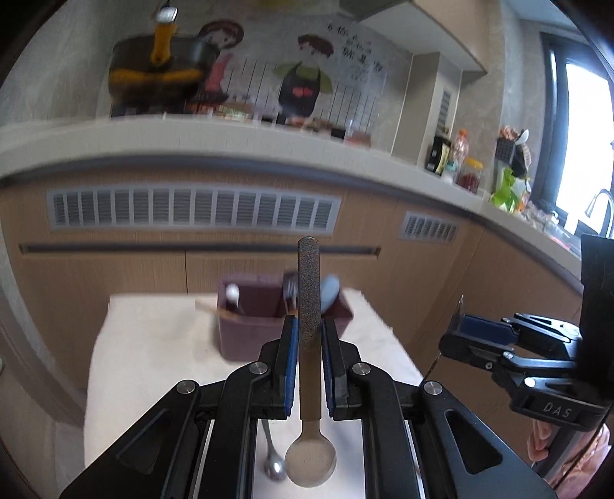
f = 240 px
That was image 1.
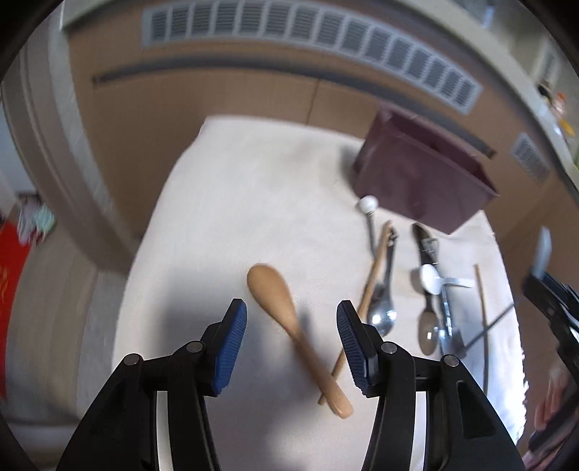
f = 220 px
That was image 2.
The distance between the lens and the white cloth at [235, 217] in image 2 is 21.3 centimeters.
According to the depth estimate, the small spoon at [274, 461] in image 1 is 20.3 centimeters from the camera.
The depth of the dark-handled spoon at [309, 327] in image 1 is 12.0 centimeters.
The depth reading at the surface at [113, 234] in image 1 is 30.9 centimeters.
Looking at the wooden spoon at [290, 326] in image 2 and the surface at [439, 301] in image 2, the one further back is the surface at [439, 301] in image 2.
